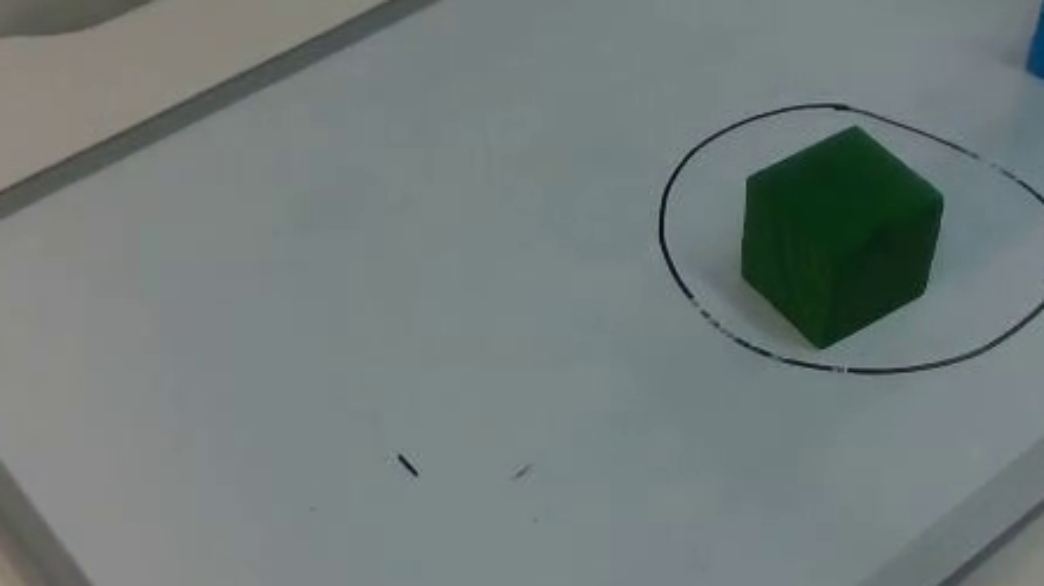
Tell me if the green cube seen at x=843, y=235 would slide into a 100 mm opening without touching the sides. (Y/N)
Y.
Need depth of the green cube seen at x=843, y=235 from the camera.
490 mm, roughly.
